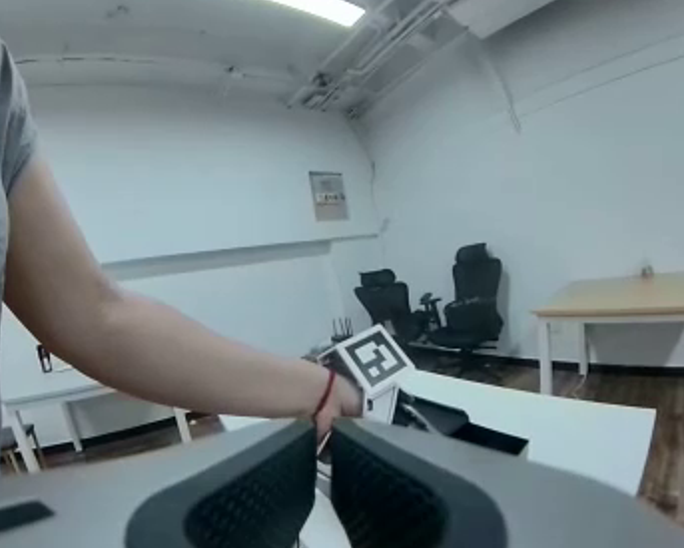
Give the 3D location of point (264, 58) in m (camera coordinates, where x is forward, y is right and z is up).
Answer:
(2.296, -0.663, 1.936)

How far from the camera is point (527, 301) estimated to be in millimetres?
2239

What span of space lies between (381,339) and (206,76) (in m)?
2.90

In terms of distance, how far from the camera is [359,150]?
337.8 cm

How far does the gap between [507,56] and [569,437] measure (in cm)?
269.0

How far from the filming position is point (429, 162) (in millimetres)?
2780

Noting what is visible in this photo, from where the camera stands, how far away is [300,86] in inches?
107.01

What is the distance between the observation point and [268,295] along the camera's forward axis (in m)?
2.65

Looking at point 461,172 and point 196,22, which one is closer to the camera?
point 196,22

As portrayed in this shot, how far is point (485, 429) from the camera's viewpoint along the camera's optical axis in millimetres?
430

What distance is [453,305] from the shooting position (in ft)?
7.66

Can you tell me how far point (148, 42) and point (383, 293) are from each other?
278.2 cm

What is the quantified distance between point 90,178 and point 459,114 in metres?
3.09

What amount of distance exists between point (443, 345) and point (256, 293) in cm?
163.6

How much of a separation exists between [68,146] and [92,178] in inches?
13.44

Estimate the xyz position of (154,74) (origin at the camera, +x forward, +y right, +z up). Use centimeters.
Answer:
(197.3, -154.6, 169.5)

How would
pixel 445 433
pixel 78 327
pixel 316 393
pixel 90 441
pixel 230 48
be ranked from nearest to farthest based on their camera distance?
1. pixel 78 327
2. pixel 316 393
3. pixel 445 433
4. pixel 90 441
5. pixel 230 48

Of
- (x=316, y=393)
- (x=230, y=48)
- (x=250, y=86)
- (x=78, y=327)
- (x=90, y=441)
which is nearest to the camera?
(x=78, y=327)

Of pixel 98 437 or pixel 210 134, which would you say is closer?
pixel 98 437

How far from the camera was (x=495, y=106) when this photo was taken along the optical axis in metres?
2.16

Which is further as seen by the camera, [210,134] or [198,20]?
[210,134]

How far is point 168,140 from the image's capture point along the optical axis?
7.052 feet

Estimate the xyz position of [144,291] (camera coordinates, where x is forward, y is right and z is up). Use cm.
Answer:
(202.6, -150.7, -14.1)
